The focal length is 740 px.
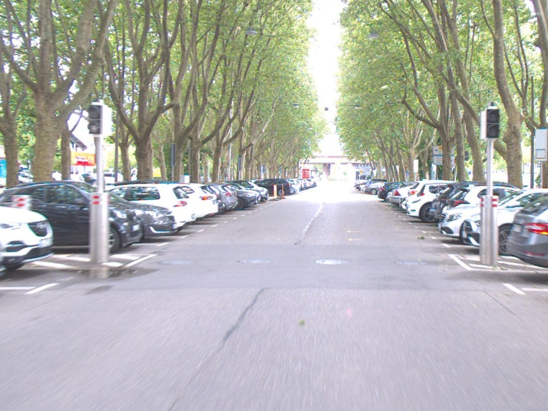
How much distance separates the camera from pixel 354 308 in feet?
29.2

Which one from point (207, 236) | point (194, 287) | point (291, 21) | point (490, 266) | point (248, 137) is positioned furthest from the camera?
point (248, 137)

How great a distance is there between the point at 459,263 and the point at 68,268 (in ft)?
23.5

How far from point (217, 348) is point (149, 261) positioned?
8254 millimetres

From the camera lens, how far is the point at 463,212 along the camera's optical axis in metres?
18.7

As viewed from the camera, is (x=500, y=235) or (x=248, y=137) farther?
(x=248, y=137)

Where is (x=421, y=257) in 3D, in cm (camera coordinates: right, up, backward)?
(298, -102, -1486)

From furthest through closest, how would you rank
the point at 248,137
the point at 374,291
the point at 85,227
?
the point at 248,137
the point at 85,227
the point at 374,291

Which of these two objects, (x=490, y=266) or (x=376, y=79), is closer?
(x=490, y=266)

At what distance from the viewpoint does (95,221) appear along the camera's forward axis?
14746 mm

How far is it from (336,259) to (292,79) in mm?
48297

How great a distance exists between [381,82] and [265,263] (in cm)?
4912

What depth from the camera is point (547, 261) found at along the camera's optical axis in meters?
11.3

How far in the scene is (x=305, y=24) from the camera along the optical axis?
210 feet

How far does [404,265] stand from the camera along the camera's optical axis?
1367 cm

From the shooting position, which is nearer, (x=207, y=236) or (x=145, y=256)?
(x=145, y=256)

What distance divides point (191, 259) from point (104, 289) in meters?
4.07

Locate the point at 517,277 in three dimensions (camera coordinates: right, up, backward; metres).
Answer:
(4.01, -1.13, -11.93)

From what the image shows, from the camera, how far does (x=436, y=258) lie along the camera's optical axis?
14.9 m

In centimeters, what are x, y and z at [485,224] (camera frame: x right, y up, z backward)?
(410, -36, -1412)

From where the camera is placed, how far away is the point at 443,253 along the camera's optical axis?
624 inches

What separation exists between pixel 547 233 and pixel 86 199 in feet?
32.8

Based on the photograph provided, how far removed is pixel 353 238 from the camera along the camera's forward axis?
65.7ft
